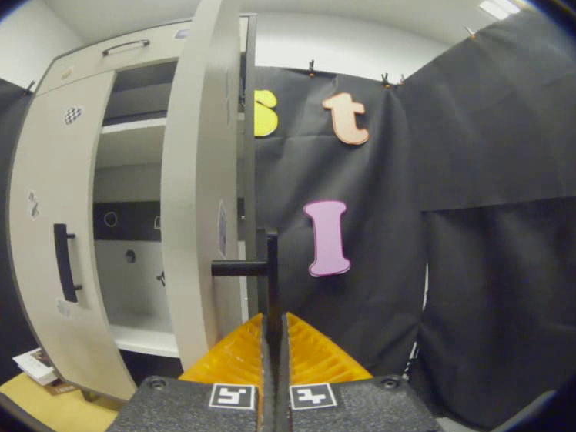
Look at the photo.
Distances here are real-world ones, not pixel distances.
Operator: Between the point at (205,38) and the point at (326,50), how far is it? A rough figure will do.
Robot: around 1.27 meters
Operator: depth of the point at (108,245)
A rough figure will do.
Robot: around 0.56 meters
Operator: what depth is the point at (296,276) at
A rough figure will do.
Robot: around 0.93 meters
